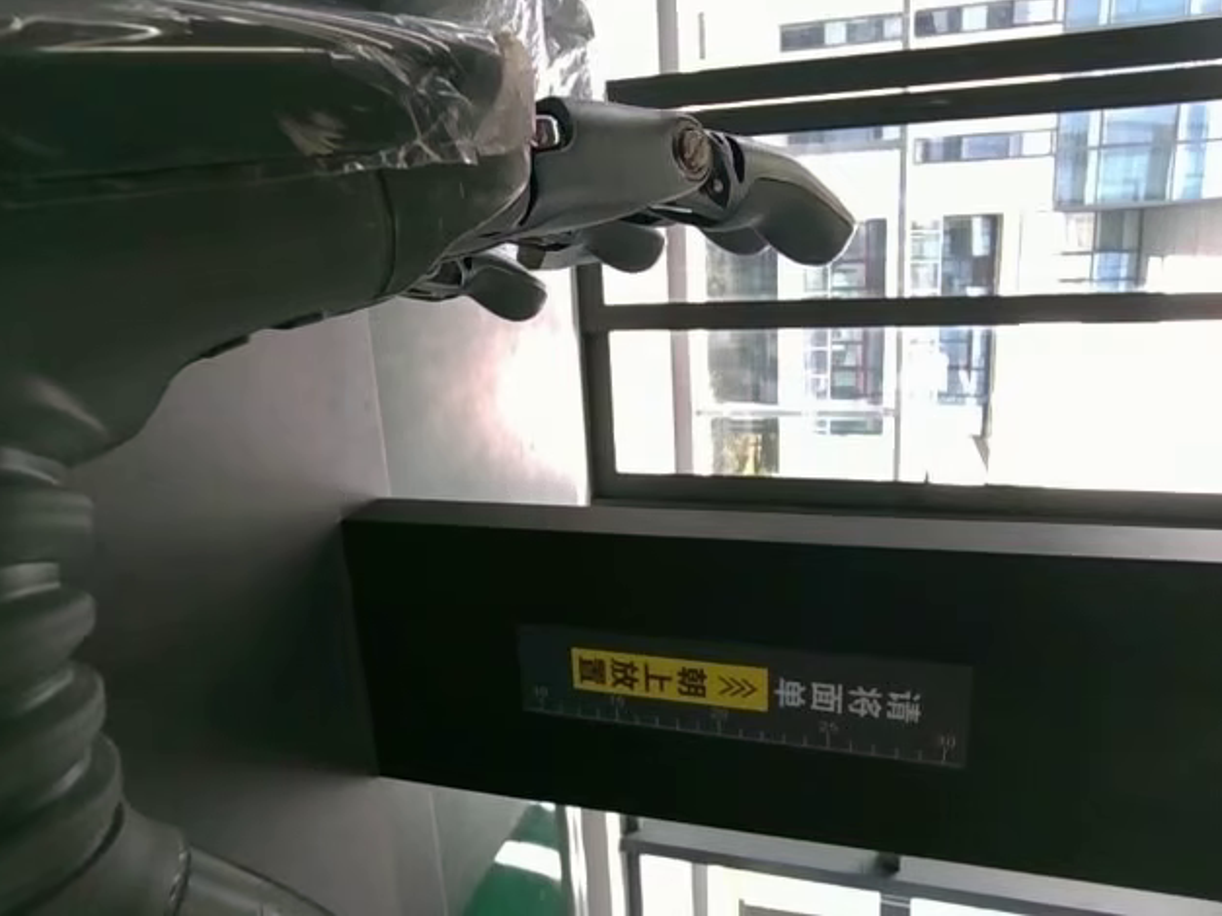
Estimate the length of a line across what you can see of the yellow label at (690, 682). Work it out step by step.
Actual span ≈ 9.1 cm
Edge pixels: (572, 669), (769, 691)
Apparent span = sqrt((769 - 572)^2 + (691 - 669)^2) = 198 px
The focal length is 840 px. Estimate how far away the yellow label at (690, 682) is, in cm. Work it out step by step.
Distance = focal length * actual span / apparent span = 840 * 9.1 / 198 = 38.6 cm
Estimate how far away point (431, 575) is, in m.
0.403
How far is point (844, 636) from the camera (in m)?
0.348
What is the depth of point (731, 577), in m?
0.357
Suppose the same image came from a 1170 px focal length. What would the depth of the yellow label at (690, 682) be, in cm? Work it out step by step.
Distance = focal length * actual span / apparent span = 1170 * 9.1 / 198 = 53.8 cm
